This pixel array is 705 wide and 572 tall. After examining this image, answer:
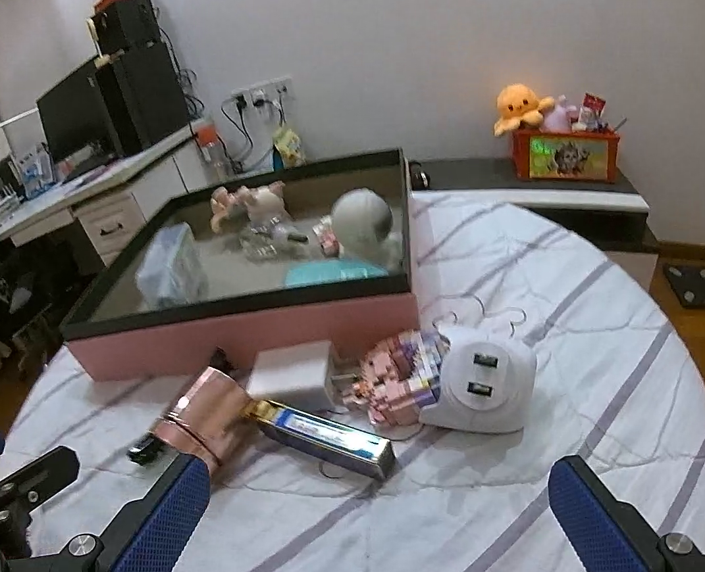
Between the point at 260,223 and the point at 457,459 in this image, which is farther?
the point at 260,223

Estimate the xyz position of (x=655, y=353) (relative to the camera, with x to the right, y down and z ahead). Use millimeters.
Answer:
(186, 35, 197)

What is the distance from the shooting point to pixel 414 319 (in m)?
0.230

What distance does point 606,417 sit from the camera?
0.570ft

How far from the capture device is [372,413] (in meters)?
0.206

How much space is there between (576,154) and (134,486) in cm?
127.3

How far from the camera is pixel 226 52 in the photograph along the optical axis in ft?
4.208

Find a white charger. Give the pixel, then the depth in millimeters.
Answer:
[484, 384], 165 millimeters

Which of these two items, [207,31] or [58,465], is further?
[207,31]

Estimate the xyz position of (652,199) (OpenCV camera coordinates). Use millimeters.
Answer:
(1131, -380, 1226)

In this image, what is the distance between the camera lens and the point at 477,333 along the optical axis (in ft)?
0.648

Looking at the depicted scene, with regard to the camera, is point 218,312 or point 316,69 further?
point 316,69

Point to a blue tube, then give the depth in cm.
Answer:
(329, 432), 19.2 cm

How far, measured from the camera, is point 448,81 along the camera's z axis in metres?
1.213

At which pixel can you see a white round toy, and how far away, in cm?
(361, 216), 27.2 cm

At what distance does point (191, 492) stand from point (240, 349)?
6.66 inches

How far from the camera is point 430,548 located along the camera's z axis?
145 mm

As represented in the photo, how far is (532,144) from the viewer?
1.069m

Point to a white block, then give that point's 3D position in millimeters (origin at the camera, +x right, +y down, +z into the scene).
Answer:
(289, 373), at (-36, 50, 229)

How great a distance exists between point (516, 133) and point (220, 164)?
103.7 centimetres

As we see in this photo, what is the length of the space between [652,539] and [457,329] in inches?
5.92
